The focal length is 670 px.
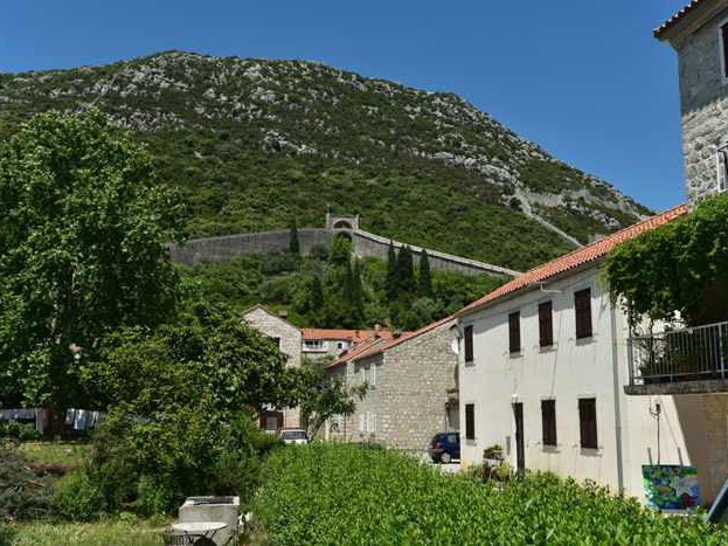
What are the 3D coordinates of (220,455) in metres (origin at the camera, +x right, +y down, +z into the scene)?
(-3.60, 4.57, 16.84)

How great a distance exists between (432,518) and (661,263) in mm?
9327

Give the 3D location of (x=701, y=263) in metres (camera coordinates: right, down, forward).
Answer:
(5.90, -0.16, 11.56)

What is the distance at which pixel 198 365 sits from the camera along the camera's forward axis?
18.3m

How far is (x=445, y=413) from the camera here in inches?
1359

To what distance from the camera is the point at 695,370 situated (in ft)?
41.1

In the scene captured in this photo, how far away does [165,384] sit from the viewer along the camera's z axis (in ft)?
57.7

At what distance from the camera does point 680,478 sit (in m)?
13.1

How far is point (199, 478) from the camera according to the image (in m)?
16.0

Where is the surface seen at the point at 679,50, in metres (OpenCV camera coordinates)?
(6.89, -4.85, 14.47)

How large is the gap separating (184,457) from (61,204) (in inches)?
550

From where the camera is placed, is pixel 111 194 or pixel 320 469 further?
pixel 111 194

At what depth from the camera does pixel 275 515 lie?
10060 millimetres

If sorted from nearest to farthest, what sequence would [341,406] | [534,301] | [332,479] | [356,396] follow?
[332,479] → [534,301] → [341,406] → [356,396]

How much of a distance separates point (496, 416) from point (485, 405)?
0.98 m

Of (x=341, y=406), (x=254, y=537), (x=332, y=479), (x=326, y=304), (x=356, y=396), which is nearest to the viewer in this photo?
(x=332, y=479)

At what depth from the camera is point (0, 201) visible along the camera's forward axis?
2616cm

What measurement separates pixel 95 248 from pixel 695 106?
20.4m

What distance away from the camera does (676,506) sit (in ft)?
43.6

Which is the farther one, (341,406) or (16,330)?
(341,406)

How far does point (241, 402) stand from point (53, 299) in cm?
1056

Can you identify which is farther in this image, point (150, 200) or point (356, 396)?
point (356, 396)

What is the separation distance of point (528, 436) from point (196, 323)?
10732 mm
